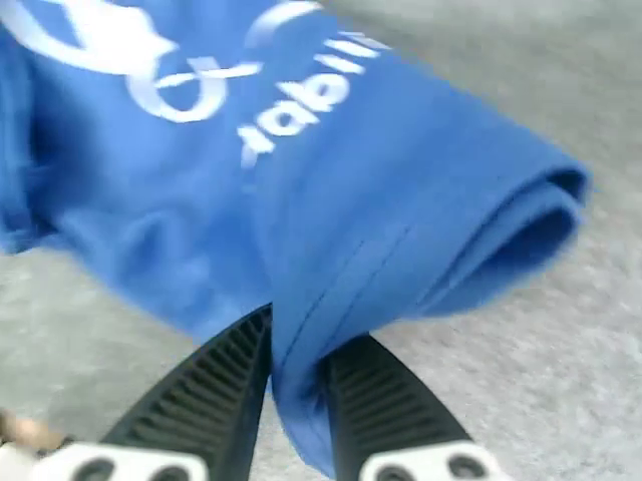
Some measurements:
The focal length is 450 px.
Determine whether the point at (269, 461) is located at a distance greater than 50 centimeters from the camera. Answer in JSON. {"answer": false}
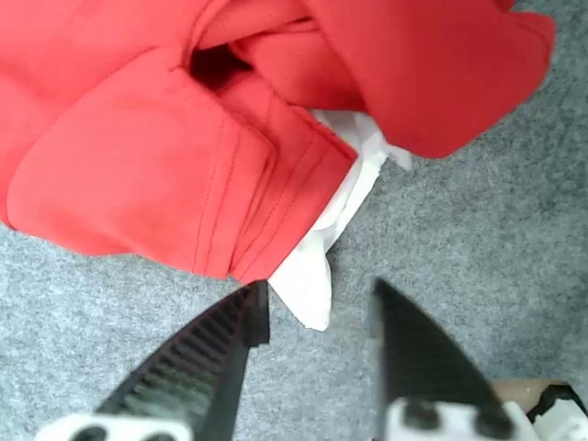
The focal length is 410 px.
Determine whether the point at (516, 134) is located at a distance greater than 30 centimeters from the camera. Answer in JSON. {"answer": false}
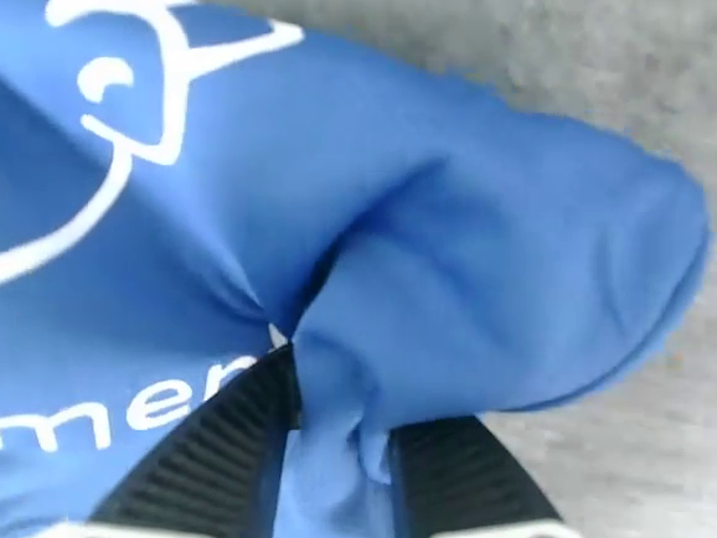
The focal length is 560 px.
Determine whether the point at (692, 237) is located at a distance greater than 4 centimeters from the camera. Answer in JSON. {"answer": true}
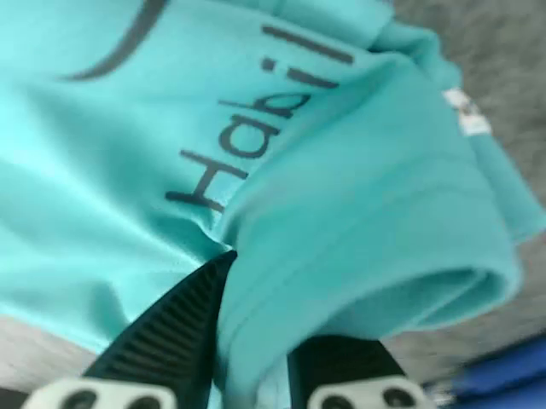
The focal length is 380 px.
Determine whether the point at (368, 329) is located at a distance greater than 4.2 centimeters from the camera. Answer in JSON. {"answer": true}
